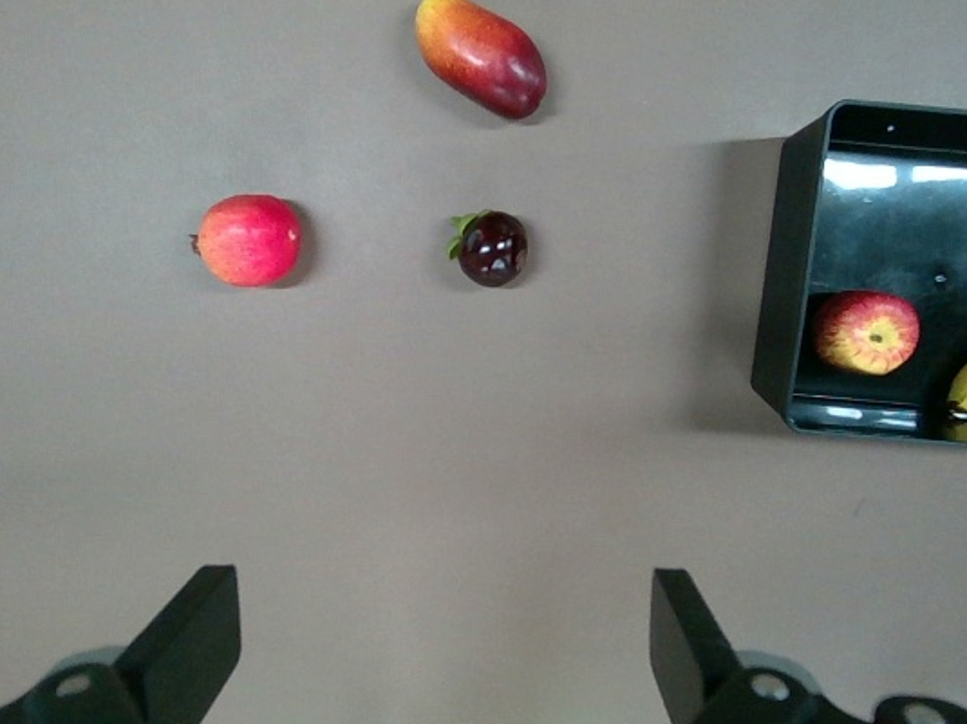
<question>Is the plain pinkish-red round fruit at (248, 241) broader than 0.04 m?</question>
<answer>Yes.</answer>
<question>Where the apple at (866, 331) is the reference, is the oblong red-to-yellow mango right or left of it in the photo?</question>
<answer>Left.</answer>
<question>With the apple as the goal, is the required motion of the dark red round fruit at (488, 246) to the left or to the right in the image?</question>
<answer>Right.</answer>
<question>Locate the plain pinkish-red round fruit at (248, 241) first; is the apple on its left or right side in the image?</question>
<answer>Right.</answer>
